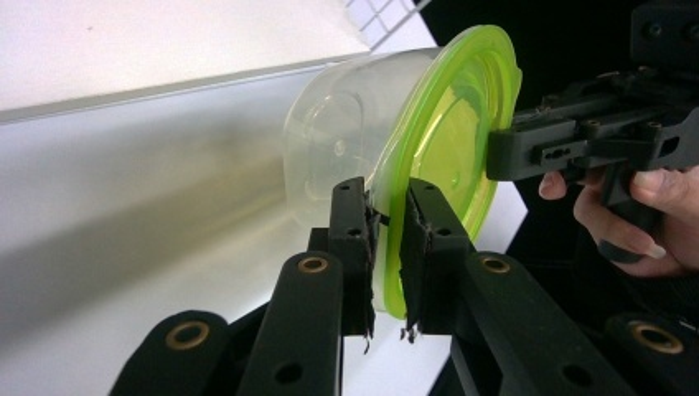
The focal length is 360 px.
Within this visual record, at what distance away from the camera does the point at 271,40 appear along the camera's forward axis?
0.252 metres

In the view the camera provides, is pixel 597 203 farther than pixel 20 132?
Yes

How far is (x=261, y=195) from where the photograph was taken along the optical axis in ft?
0.720

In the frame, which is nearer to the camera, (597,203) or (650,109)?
(650,109)

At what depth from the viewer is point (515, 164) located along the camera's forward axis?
0.556ft

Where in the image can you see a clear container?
[347,157]

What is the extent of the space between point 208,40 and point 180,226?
0.379 ft

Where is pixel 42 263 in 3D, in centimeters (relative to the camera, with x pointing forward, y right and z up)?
(14.1, -12.2, -2.6)

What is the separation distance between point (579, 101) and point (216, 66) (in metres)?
0.208

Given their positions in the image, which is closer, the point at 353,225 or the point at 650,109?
the point at 353,225

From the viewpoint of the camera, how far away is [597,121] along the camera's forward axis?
167 mm

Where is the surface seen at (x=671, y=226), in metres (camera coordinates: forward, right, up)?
(0.226, 0.205, -0.018)

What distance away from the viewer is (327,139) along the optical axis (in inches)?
6.51

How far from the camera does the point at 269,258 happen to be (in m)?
0.209

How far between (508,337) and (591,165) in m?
0.156

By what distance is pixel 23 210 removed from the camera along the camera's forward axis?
0.143 metres

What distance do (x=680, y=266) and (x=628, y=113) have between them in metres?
0.149

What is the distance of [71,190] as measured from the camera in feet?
0.512
